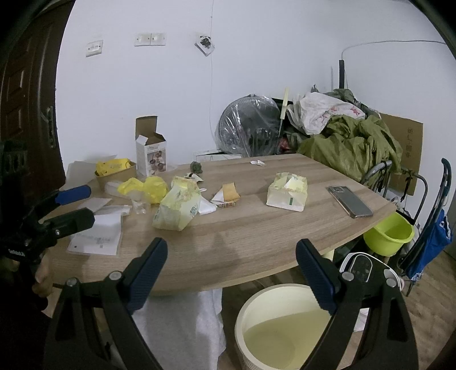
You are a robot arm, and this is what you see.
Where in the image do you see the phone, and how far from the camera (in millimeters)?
348,201, 399 millimetres
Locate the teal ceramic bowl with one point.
Not found.
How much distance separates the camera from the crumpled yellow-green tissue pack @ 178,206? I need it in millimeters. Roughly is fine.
~335 millimetres.
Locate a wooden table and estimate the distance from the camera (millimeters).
256,228, 347 millimetres
